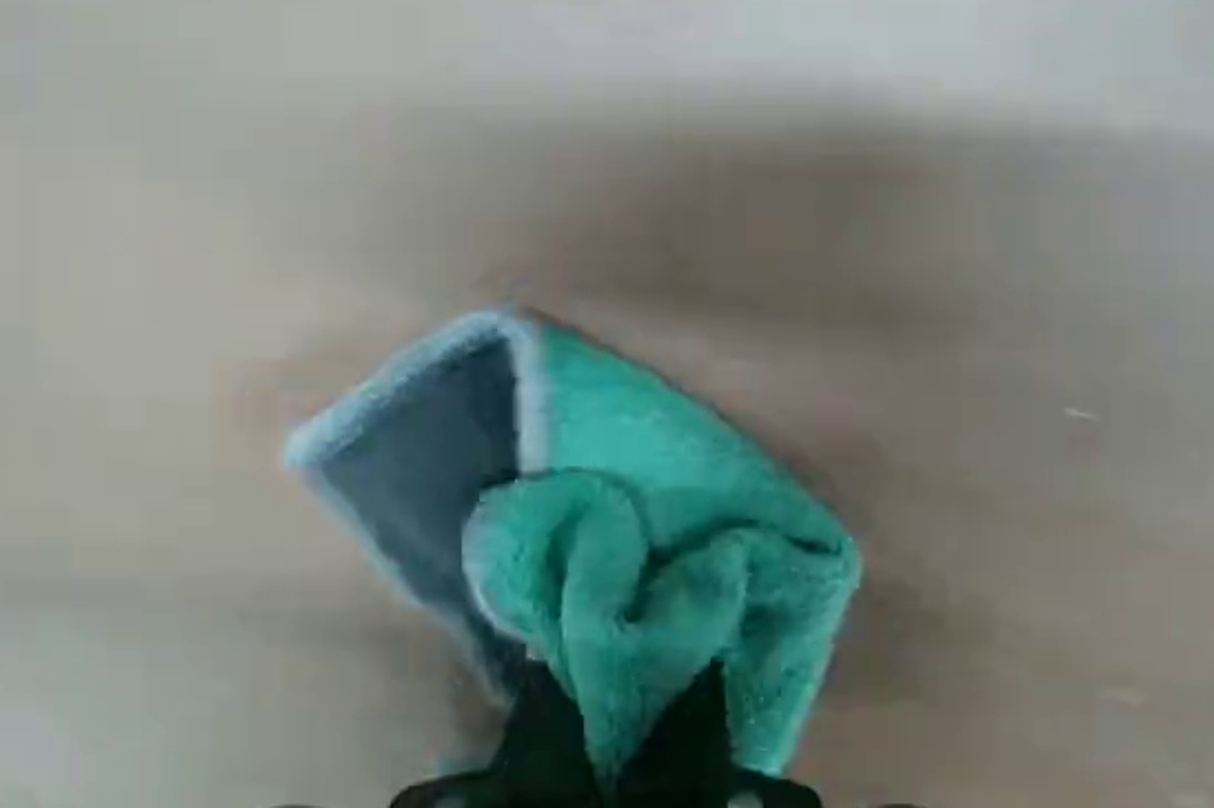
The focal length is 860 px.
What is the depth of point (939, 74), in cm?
13.2
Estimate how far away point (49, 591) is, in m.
0.202
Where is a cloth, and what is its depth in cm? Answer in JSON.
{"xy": [558, 502], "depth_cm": 13.9}
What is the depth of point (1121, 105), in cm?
13.0
